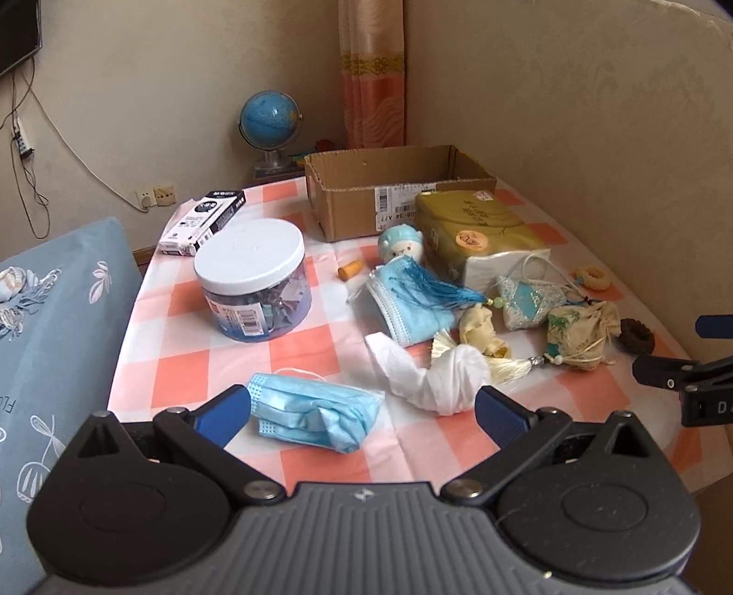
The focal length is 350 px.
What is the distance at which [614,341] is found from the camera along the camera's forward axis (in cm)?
27.3

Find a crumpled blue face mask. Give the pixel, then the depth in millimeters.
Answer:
(316, 414), 200 millimeters

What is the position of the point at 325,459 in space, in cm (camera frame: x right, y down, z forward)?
(-2.7, 10.7, 20.8)

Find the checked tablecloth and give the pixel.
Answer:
(182, 366)

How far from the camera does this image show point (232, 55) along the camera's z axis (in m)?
0.949

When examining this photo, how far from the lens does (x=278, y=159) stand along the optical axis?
1.156 metres

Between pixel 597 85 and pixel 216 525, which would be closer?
pixel 216 525

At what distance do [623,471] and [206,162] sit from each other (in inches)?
56.52

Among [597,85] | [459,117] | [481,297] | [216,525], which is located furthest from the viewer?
[459,117]

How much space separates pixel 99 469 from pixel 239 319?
0.228 meters

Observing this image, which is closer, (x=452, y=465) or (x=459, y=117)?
(x=452, y=465)

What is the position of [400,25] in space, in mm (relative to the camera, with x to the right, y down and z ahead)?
(96, -750, 724)

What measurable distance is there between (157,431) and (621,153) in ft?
1.599

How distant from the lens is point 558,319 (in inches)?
10.47

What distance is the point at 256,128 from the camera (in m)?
0.995

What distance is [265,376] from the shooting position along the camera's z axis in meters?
0.221

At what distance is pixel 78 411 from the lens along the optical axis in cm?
47.1

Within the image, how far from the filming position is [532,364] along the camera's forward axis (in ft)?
0.841

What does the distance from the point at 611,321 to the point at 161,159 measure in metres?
1.448
